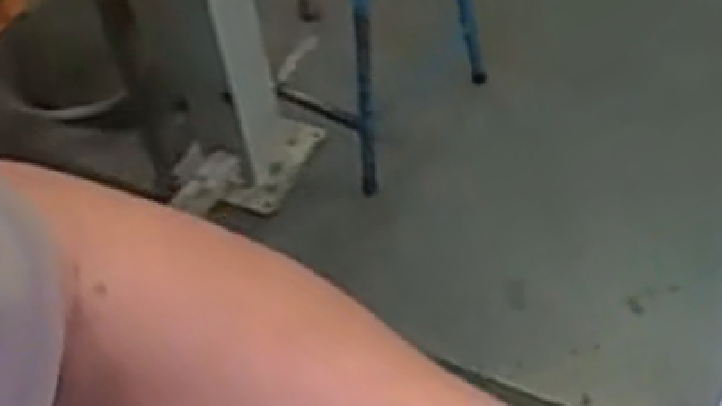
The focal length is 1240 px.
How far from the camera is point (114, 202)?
0.431 meters

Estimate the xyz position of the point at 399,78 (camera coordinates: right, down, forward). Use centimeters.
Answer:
(7.3, -22.6, 227.9)

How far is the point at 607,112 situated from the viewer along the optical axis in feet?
6.960

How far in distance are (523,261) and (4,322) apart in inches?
68.53

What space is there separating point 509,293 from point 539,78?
43.1 cm

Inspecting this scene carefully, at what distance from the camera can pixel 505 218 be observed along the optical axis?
2.102 meters

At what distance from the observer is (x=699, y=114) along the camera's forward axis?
2.062 m

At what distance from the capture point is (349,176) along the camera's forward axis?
90.91 inches

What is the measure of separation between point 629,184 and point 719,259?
213 mm

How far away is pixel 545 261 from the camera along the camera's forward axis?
6.714ft

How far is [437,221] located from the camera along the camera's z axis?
213.2 centimetres

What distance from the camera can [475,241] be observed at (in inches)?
82.61

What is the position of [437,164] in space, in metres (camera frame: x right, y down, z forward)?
(0.135, -0.067, 2.174)

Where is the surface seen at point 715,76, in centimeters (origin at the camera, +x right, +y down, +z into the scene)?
(61.2, -21.9, 210.3)

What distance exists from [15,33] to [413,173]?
101.1 centimetres

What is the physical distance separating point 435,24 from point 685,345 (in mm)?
726

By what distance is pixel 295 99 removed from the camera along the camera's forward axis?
2233 mm
